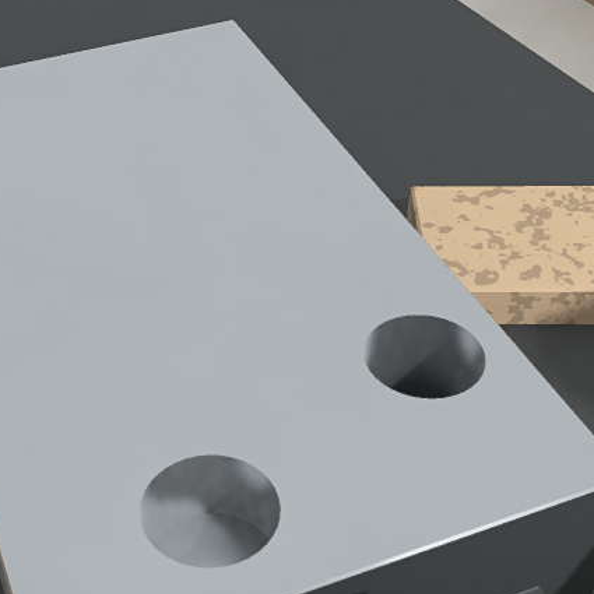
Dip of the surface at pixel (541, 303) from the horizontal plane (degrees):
90
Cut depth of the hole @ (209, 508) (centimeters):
1.8
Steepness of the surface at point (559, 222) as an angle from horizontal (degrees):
0
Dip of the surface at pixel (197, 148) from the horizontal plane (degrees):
0
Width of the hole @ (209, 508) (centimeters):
2.5
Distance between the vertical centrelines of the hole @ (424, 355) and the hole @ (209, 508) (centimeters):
5.8
